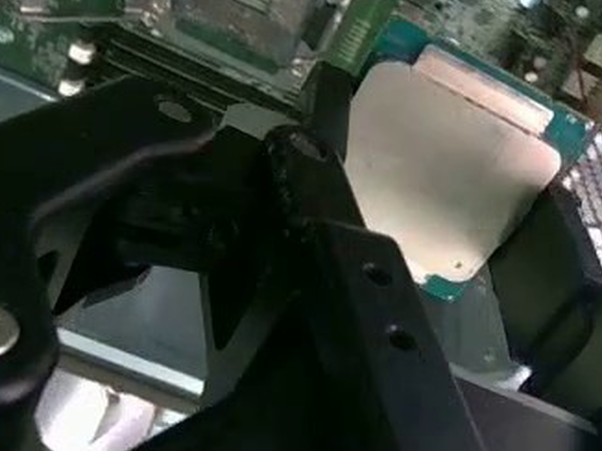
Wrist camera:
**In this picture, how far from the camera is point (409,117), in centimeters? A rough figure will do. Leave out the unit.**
14

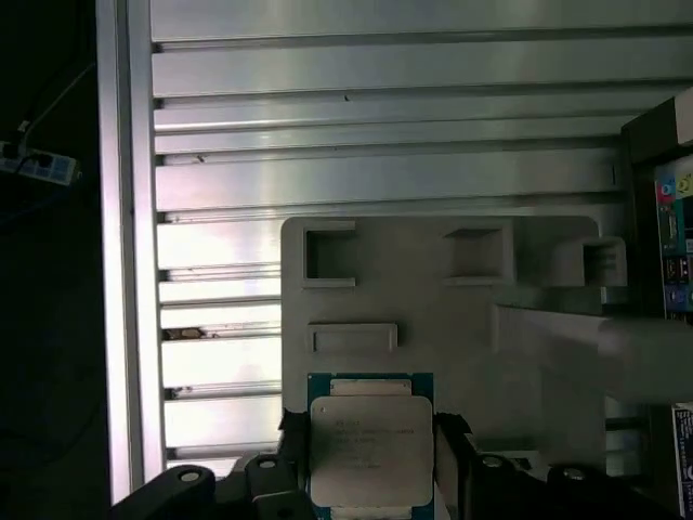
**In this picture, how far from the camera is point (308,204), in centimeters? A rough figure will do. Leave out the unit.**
29

